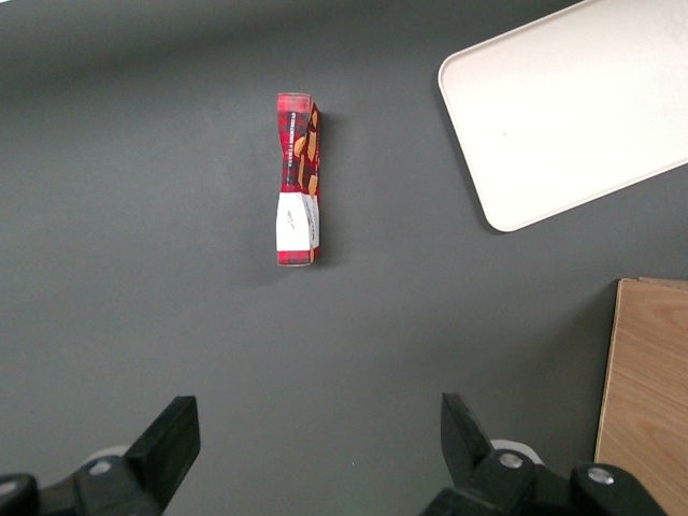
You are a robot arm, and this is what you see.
Depth reading at the tray at <570, 119>? Tell me briefly.

Depth: 606 mm.

In three-dimensional space, how far apart are point <89, 298> and the tray at <570, 119>? Tell me briefly.

Around 768 mm, point to point.

Let me check the distance from point <233, 383> to point <330, 440>. Tell me briefly.

Around 178 mm.

depth from camera for point <233, 383>
Tell me briefly.

Approximately 651 mm.

depth of point <330, 440>
Tell me briefly.

Depth: 662 mm.

